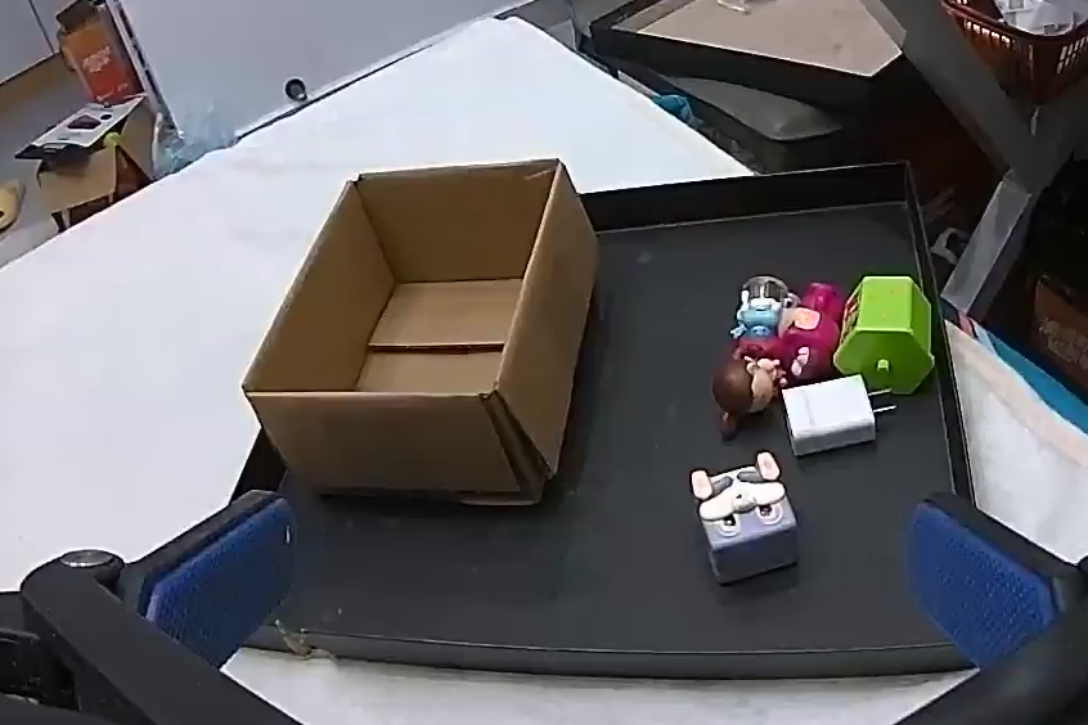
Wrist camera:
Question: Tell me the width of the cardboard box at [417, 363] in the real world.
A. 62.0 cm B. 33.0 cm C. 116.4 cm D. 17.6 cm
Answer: D

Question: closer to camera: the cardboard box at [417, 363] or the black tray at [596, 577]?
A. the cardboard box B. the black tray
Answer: B

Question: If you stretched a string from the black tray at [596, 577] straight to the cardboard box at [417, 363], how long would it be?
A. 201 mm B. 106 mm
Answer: A

